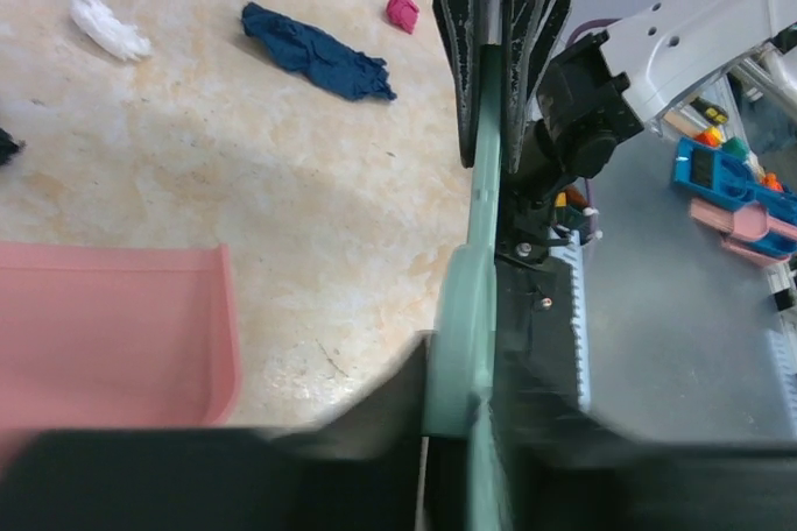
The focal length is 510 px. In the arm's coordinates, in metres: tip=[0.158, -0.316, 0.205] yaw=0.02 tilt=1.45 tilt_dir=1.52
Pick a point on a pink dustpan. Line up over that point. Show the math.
Pink dustpan: pixel (101, 326)
Going straight down, the gripper lands at: (296, 464)
Offset right in the image ~ -0.115 m
Offset up in the image ~ 0.055 m
Image right, in the arm's axes = (cos(yaw), sin(yaw)) = (cos(0.02), sin(0.02)) = (1.000, 0.020)
Image up, in the arm's axes = (-sin(yaw), cos(yaw)) = (-0.020, 1.000)
Move = offset right * image right + offset up * image up = -0.115 * (1.000, 0.020) + 0.055 * (-0.020, 1.000) = (-0.116, 0.053) m
Target = tip + move = (0.158, -0.316) + (-0.116, 0.053) = (0.042, -0.263) m
Length of the move = sqrt((-0.116)**2 + 0.053**2) = 0.128 m
Lined up before moving (within 0.02 m)? 0.128 >= 0.02, so no
